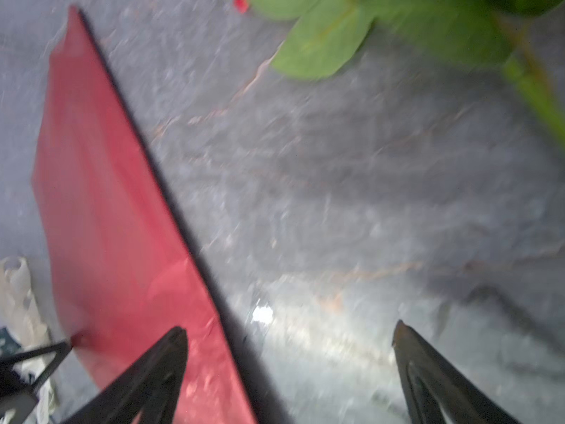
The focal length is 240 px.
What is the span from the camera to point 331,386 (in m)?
0.14

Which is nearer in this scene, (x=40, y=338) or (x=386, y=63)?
(x=386, y=63)

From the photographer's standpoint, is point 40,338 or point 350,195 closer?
point 350,195

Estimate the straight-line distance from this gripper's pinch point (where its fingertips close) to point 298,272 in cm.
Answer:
5.2

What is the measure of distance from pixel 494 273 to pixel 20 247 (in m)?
0.69

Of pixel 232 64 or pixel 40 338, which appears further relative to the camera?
pixel 40 338

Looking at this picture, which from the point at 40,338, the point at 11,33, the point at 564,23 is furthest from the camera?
the point at 40,338

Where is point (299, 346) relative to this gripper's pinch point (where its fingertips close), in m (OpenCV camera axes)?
(0.009, 0.032, 0.057)

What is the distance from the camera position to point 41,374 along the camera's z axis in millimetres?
301

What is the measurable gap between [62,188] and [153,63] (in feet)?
0.77

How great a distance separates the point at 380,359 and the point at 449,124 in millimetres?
113

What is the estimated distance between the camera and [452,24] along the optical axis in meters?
0.09

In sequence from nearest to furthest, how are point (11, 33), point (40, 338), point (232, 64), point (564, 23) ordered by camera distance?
point (564, 23) < point (232, 64) < point (11, 33) < point (40, 338)

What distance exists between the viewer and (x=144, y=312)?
23.5cm

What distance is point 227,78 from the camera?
0.508 feet

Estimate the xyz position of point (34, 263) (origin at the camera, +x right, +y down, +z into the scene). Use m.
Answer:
(-0.431, 0.082, 0.431)

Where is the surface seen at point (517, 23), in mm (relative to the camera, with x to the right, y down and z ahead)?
(86, -65, 82)

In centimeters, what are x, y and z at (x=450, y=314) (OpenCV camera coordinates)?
(7.6, 4.3, 10.6)

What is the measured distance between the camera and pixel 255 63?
142 mm

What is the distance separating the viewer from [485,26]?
0.09 metres

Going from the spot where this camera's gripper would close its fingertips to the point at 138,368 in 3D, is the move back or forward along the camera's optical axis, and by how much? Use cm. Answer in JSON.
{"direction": "back", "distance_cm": 2.5}

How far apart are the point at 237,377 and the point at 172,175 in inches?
5.89

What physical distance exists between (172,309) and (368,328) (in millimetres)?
164

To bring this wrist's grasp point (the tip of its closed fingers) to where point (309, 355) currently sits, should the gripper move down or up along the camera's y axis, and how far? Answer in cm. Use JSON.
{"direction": "down", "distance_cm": 3.6}

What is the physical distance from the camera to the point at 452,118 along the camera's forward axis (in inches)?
3.78

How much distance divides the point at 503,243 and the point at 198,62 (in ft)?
0.65

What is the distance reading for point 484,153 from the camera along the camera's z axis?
92mm
